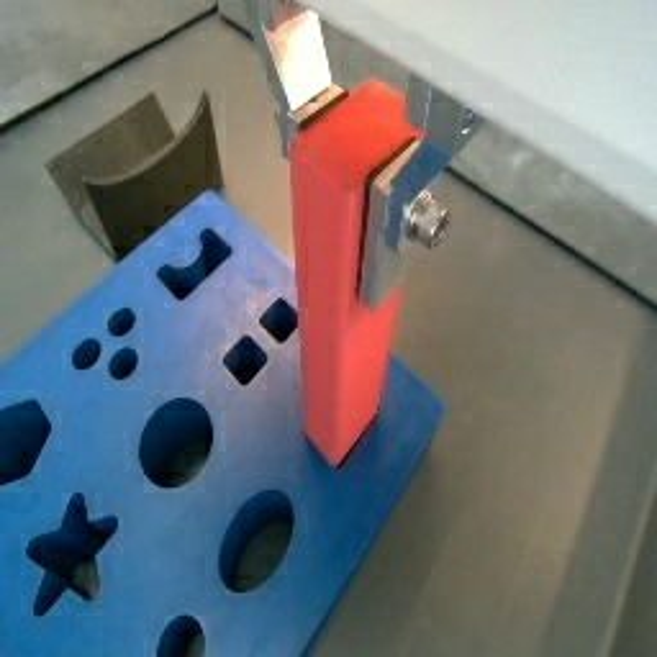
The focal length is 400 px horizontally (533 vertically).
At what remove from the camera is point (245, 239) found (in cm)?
30.8

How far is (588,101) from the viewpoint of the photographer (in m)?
0.07

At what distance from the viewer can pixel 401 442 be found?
0.24 meters

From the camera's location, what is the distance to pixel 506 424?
0.30 metres

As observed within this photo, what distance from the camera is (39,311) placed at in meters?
0.34

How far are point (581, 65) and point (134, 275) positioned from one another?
0.945 ft

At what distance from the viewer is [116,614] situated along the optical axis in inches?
7.73

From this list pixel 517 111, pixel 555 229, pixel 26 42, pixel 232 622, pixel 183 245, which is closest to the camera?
pixel 517 111

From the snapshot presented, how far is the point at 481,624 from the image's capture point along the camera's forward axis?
0.24m

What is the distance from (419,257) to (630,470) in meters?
0.20

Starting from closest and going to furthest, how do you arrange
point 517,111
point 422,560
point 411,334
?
point 517,111 → point 422,560 → point 411,334

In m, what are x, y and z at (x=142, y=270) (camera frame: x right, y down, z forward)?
(-0.131, -0.033, 0.293)

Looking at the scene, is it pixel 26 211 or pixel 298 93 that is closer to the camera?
pixel 298 93

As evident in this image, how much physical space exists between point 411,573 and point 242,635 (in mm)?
112

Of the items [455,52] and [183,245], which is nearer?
[455,52]

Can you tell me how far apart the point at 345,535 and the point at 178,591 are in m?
0.09

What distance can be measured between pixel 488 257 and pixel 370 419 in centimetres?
20.4

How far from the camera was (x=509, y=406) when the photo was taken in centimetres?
30.3

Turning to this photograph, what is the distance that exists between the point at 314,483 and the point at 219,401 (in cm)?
7.0

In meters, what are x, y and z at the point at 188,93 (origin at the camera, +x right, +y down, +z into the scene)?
(-0.159, -0.215, 0.481)

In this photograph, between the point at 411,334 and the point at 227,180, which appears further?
the point at 227,180

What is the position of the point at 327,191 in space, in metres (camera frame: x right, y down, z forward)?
(0.002, -0.032, 0.121)

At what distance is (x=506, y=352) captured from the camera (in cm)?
32.5
